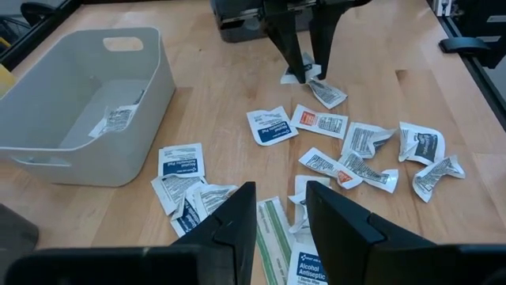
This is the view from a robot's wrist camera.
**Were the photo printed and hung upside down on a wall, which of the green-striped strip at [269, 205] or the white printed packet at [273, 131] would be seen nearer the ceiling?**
The green-striped strip

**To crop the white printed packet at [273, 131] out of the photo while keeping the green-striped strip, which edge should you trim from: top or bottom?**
Top

